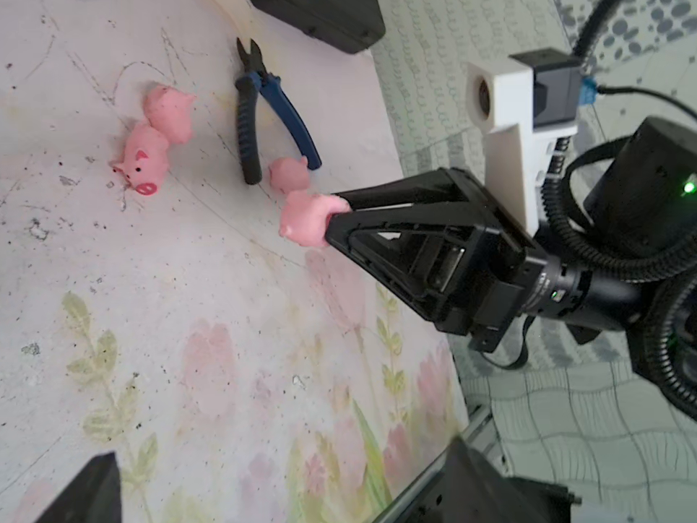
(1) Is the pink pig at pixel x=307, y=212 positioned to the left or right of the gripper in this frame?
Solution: right
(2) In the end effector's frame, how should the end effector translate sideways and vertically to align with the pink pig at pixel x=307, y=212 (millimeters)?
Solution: right by 12 millimeters / down by 35 millimeters
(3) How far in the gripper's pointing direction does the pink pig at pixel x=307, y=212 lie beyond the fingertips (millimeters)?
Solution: ~173 millimeters
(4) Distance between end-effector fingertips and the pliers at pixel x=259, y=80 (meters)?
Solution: ~0.424 meters
